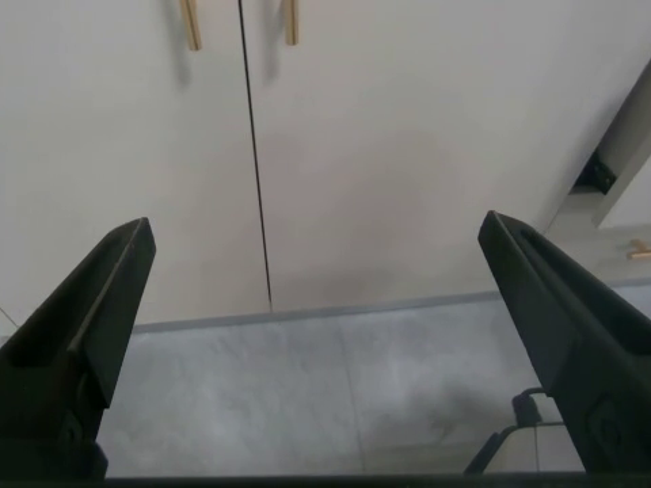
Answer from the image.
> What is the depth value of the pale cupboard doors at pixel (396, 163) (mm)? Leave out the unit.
487
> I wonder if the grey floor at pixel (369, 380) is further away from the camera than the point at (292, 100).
yes
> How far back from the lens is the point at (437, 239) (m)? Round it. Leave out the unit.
0.61
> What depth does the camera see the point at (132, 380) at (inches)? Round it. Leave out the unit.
28
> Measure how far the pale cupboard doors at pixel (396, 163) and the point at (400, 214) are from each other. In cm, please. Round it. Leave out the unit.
9
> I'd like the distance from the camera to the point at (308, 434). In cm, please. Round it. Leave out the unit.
68
